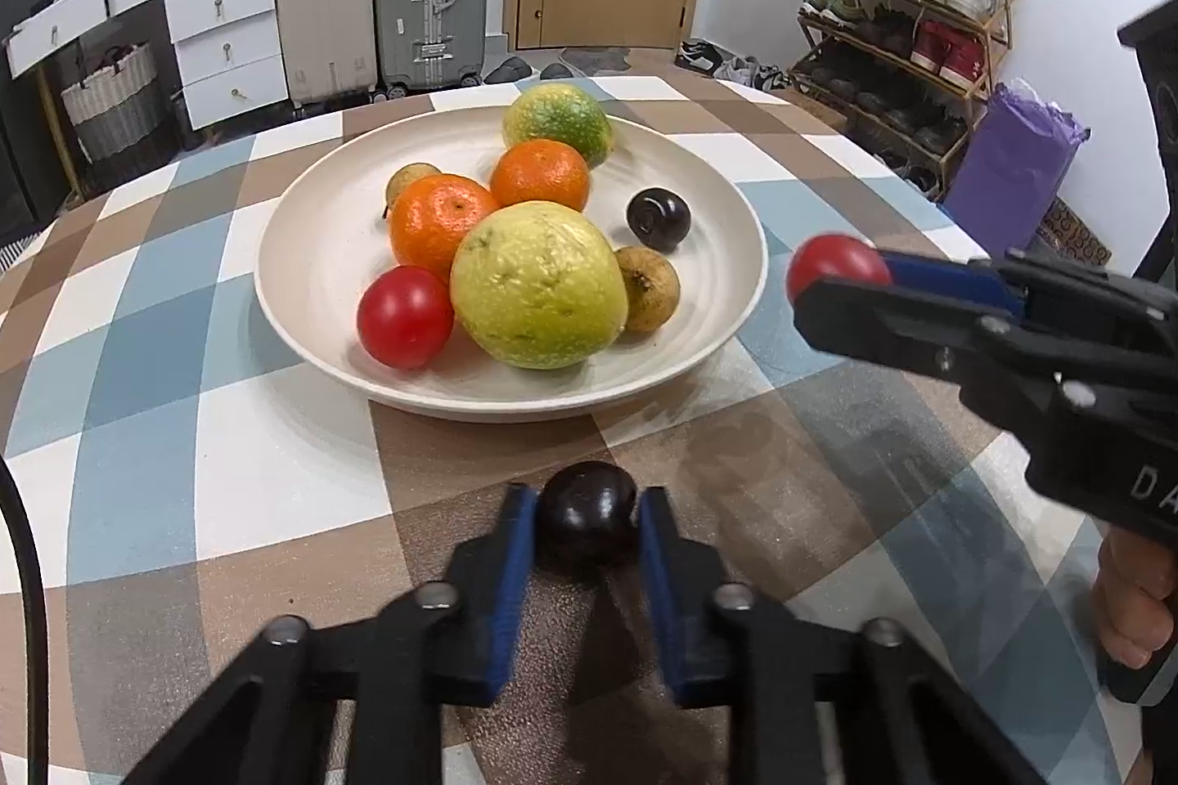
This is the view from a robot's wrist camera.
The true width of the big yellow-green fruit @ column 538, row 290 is five centimetres.
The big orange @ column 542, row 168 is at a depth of twenty centimetres.
